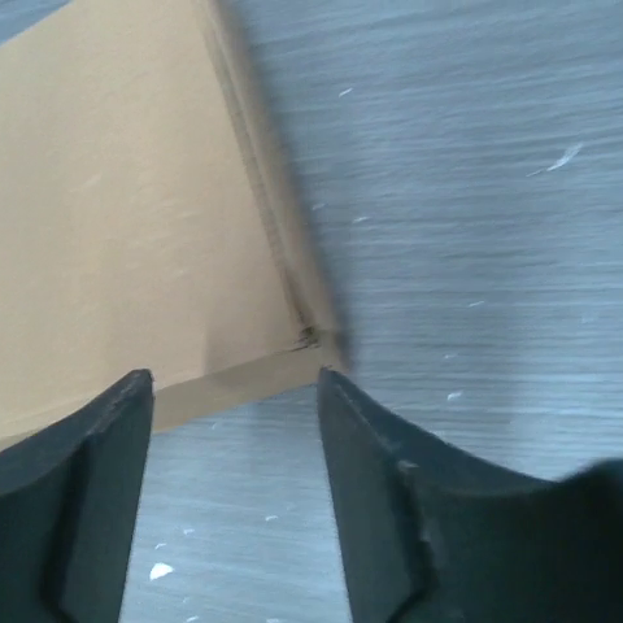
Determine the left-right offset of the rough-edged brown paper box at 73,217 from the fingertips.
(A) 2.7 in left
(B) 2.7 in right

(A)

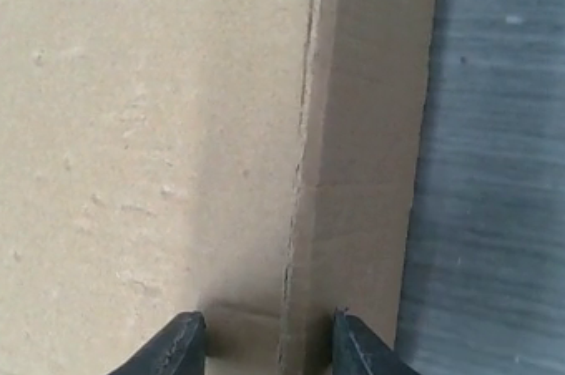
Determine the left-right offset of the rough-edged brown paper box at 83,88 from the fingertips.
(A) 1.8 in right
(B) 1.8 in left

(B)

